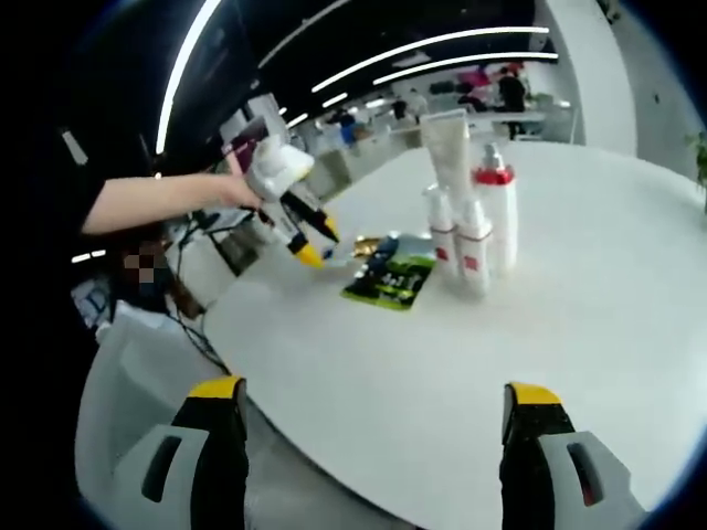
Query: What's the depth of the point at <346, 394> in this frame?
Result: 209 mm
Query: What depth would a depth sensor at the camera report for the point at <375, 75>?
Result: 2979 mm
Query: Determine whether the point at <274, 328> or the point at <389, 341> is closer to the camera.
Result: the point at <389, 341>
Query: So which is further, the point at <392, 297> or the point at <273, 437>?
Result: the point at <392, 297>
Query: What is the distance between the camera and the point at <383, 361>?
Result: 227 mm
